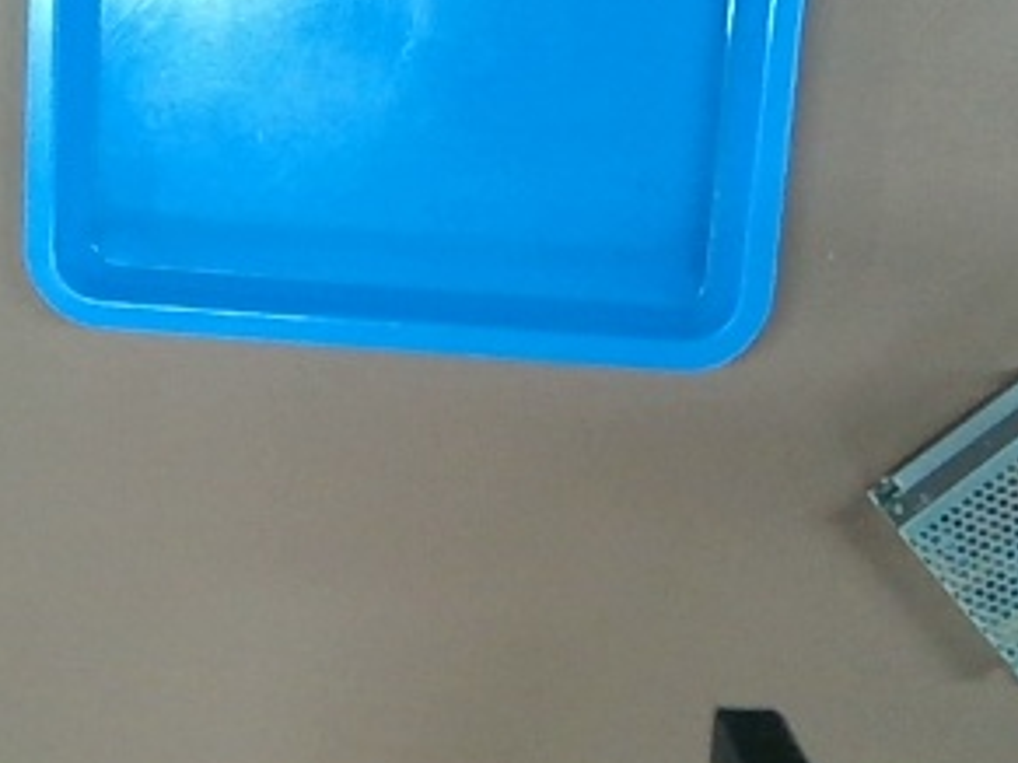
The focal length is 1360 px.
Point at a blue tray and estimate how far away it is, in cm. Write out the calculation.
Position in the image: (411, 26)
Edges: (34, 11), (795, 65)
Apparent span = sqrt((795 - 34)^2 + (65 - 11)^2) = 763 px
Real span: about 33.2 cm
Distance from the camera = focal length * real span / apparent span = 1360 * 33.2 / 763 = 59.2 cm
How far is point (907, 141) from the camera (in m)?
0.611
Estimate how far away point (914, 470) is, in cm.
62.4
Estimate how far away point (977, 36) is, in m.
0.602
